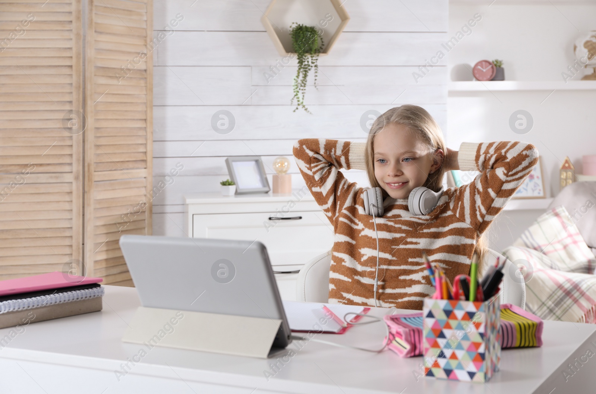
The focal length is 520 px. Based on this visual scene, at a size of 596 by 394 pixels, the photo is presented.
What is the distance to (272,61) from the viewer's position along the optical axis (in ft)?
10.2

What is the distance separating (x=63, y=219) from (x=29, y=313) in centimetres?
178

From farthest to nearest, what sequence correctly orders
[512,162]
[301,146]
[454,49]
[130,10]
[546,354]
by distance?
[454,49] → [130,10] → [301,146] → [512,162] → [546,354]

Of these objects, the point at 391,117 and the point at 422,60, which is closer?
the point at 391,117

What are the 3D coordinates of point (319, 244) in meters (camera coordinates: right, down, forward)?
(0.12, 0.26, 2.82)

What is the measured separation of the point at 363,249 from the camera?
1.41 meters

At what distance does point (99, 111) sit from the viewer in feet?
8.88

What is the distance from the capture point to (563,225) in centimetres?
279

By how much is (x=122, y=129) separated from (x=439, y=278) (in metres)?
2.42

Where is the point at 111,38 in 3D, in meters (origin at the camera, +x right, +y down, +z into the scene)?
(-0.98, -0.83, 2.73)

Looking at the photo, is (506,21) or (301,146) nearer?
(301,146)

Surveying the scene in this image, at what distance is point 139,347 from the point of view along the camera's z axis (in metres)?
0.87

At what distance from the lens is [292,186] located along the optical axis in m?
3.21

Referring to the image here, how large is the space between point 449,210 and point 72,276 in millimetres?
950

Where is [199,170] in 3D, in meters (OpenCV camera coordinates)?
(-0.59, -0.16, 3.11)

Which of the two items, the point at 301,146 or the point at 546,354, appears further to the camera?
the point at 301,146

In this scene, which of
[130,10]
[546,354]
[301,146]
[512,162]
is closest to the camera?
[546,354]

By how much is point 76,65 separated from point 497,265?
2.47 m

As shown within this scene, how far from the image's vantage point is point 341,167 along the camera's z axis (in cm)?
167

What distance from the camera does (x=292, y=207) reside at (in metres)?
2.78

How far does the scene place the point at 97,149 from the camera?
8.89ft

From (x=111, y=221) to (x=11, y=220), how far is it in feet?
1.55

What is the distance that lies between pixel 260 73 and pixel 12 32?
4.30 feet
